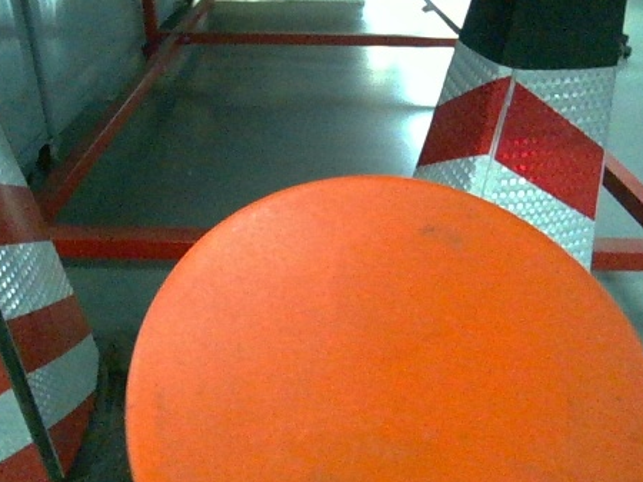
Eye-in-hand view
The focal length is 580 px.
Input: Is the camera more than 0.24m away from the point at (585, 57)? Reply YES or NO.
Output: YES
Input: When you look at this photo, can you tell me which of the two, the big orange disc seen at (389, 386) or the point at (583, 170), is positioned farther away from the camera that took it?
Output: the point at (583, 170)
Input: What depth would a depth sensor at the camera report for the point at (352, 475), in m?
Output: 0.062m
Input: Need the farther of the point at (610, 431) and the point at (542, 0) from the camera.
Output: the point at (542, 0)
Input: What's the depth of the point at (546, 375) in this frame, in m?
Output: 0.065m
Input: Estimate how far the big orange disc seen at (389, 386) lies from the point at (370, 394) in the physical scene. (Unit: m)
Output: 0.002m
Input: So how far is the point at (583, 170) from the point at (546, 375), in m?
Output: 0.499m
